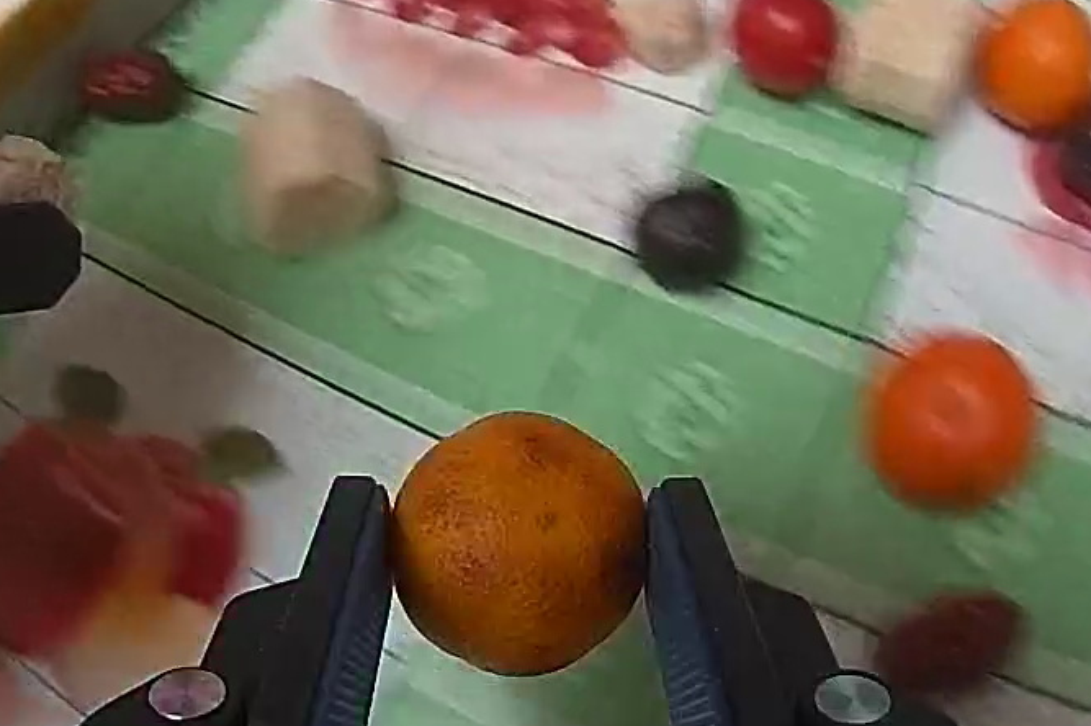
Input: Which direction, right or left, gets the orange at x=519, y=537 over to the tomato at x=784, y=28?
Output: Right.
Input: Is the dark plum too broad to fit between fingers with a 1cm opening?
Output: Yes.
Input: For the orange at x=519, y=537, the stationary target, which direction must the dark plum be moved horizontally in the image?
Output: Left.
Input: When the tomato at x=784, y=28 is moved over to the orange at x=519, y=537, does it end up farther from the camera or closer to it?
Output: Closer.
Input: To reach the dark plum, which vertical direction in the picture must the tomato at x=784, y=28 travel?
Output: Down.
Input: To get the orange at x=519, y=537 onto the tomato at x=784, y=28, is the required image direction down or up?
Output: Up.
